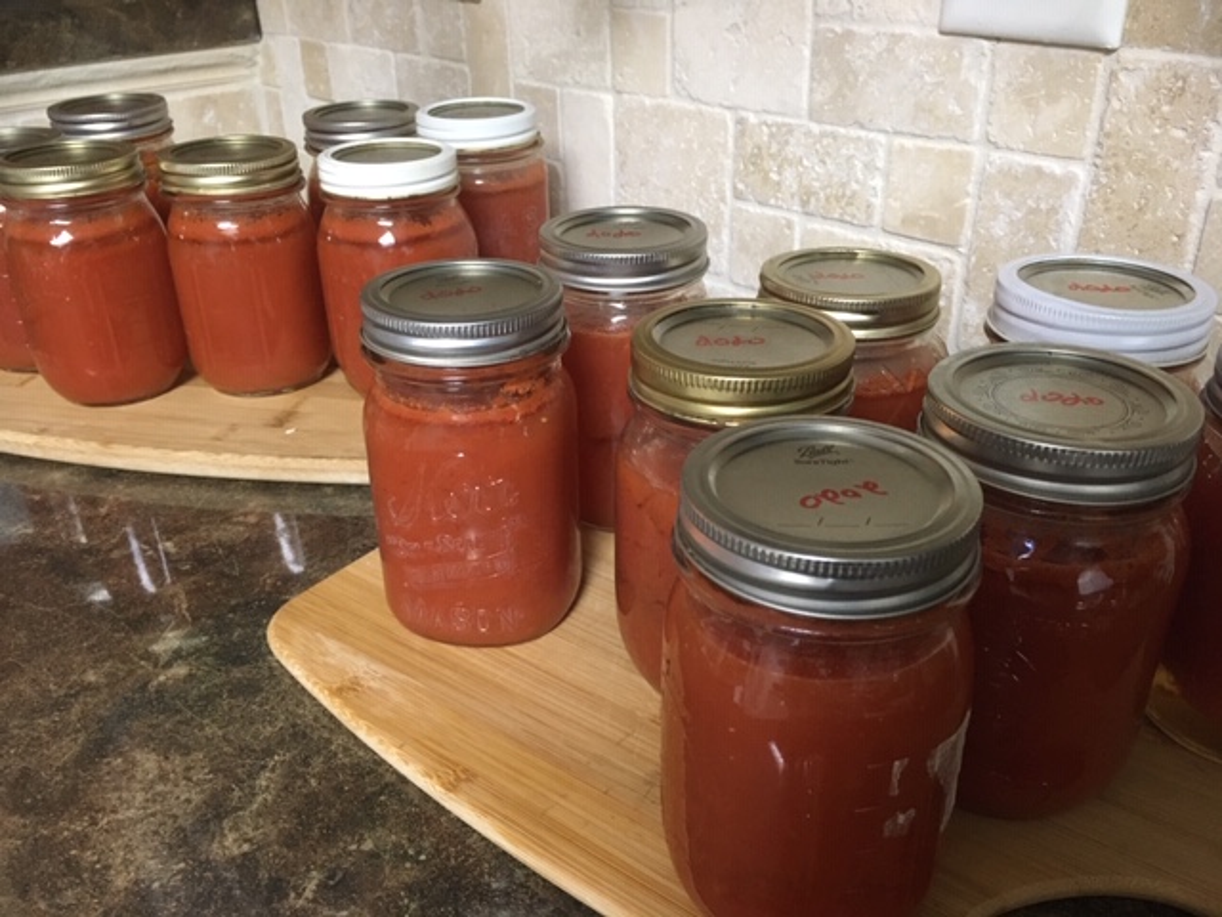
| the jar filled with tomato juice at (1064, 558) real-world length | 0.127 m |
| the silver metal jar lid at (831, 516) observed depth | 0.403 m |
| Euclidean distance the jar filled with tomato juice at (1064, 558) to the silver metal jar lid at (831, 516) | 0.082 m |
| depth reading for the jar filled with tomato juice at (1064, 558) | 0.446 m |
